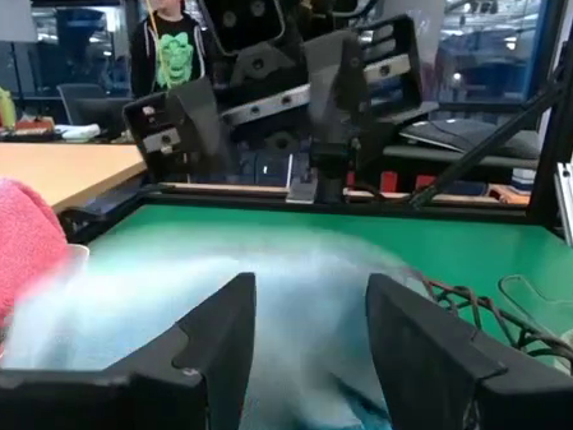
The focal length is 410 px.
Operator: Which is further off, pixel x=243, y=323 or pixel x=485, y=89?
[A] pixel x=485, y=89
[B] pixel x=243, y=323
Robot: A
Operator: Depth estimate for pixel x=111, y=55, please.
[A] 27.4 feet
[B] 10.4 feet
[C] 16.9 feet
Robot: B
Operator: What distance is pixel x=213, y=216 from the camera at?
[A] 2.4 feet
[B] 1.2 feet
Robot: A
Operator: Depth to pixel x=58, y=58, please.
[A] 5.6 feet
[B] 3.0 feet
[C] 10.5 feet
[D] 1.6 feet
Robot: C
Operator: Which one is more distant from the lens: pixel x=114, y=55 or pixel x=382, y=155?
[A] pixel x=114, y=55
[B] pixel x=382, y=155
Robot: A
